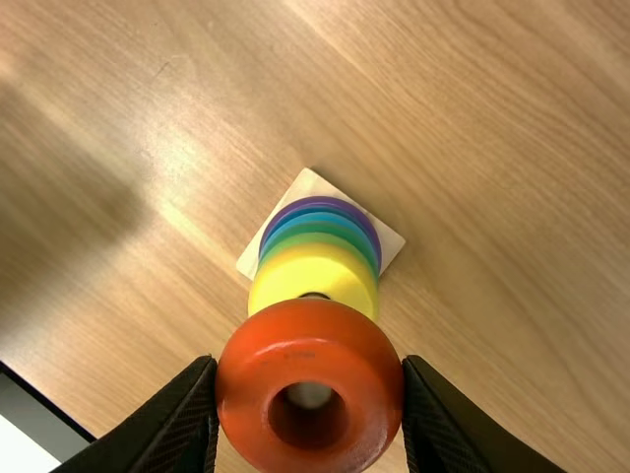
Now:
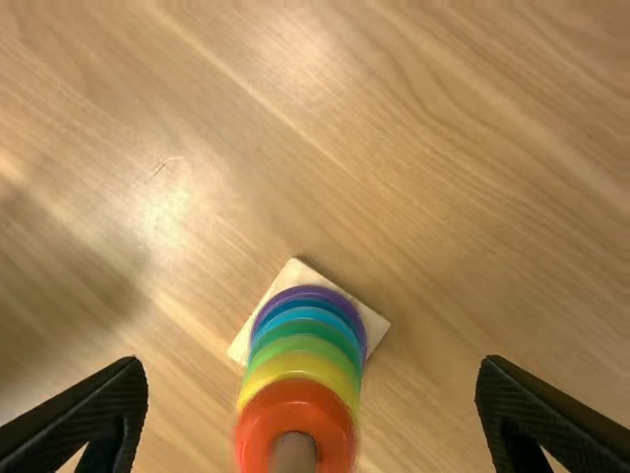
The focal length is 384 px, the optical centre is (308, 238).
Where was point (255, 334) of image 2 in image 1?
[264, 243]
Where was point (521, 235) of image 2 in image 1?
[550, 153]
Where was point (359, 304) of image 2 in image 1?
[374, 219]
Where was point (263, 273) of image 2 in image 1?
[273, 185]
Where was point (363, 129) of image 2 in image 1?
[387, 28]
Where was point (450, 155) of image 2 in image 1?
[481, 60]
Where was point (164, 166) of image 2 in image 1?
[167, 64]
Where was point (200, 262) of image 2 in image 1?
[206, 172]
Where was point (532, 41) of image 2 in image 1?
out of view
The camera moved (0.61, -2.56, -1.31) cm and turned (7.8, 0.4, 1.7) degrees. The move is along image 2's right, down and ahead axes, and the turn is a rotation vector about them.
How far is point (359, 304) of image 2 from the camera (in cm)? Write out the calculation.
In image 1: (374, 219)
Lens distortion: small
With the camera's turn undone = (374, 219) rotated by (-7.8, -0.4, -1.7) degrees = (372, 269)
Disparity in y = 269 - 304 = -35 px
Pixels from centre = 269 - 238 = 31 px
Depth = (focal length * move down - pixels from centre * move ahead) / disparity = (384 * (-2.56) - 31 * (-1.31)) / (-35) = (-983.04 - (-40.61)) / (-35) = -942.43 / (-35) = 26.9 cm
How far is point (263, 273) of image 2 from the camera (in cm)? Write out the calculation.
In image 1: (273, 185)
Lens distortion: small
With the camera's turn undone = (273, 185) rotated by (-7.8, -0.4, -1.7) degrees = (270, 239)
Disparity in y = 239 - 273 = -34 px
Pixels from centre = 239 - 238 = 1 px
Depth = (focal length * move down - pixels from centre * move ahead) / disparity = (384 * (-2.56) - 1 * (-1.31)) / (-34) = (-983.04 - (-1.31)) / (-34) = -981.73 / (-34) = 28.9 cm
